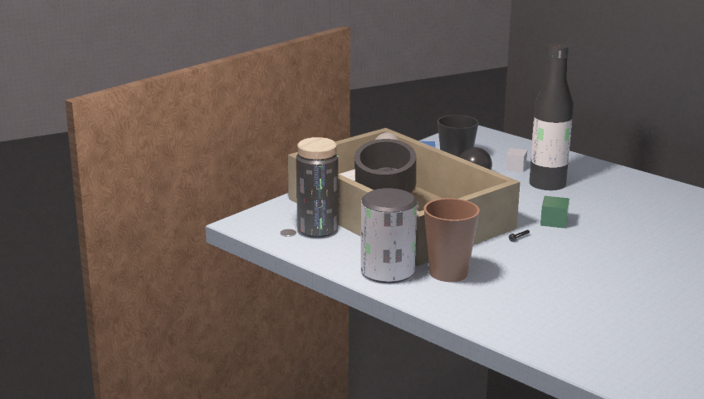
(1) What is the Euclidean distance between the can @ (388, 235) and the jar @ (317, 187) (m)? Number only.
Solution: 0.17
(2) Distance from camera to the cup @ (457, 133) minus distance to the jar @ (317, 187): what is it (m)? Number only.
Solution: 0.25
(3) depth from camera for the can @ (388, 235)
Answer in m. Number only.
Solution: 1.44
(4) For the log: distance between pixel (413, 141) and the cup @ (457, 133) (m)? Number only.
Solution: 0.10
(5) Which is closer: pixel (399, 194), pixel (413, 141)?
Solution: pixel (399, 194)
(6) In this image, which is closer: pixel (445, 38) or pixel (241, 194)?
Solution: pixel (241, 194)
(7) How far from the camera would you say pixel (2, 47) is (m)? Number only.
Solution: 4.53
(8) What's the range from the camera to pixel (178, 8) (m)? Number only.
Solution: 4.82
